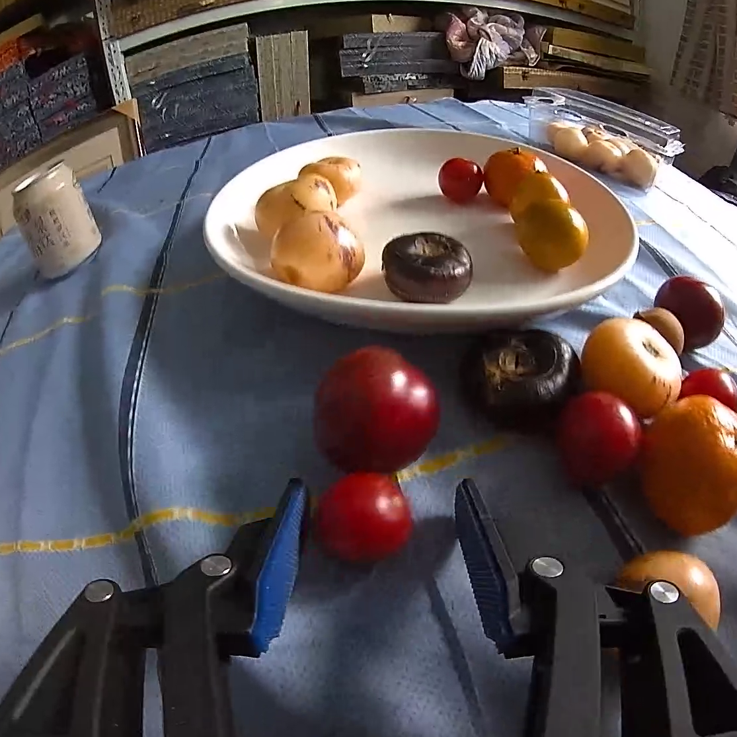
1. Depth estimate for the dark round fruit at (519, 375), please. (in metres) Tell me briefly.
From the lens, the dark round fruit at (519, 375) is about 0.141 metres away.
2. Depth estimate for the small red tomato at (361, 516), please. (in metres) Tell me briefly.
From the lens, the small red tomato at (361, 516) is about 0.103 metres away.
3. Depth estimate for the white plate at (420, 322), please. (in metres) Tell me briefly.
From the lens, the white plate at (420, 322) is about 0.143 metres away.
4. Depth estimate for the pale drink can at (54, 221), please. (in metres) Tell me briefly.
From the lens, the pale drink can at (54, 221) is about 0.216 metres away.
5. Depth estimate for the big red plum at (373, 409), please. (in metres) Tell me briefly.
From the lens, the big red plum at (373, 409) is about 0.114 metres away.
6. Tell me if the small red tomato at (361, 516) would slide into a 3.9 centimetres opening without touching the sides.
yes
